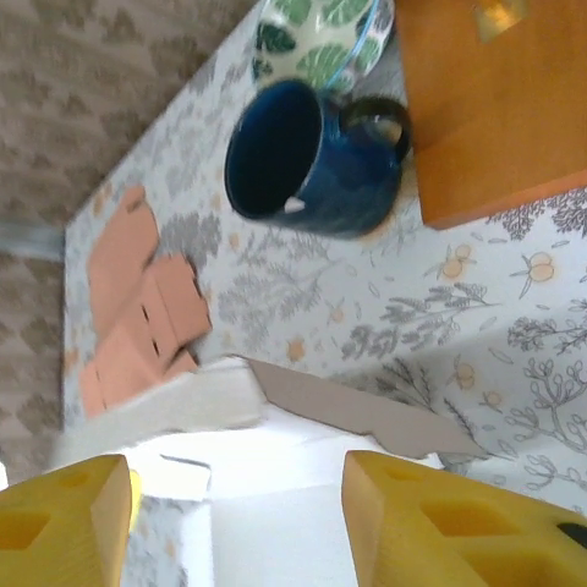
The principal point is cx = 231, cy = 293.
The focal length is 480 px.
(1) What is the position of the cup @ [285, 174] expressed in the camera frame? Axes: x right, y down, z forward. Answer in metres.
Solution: 0.039, -0.086, 0.344
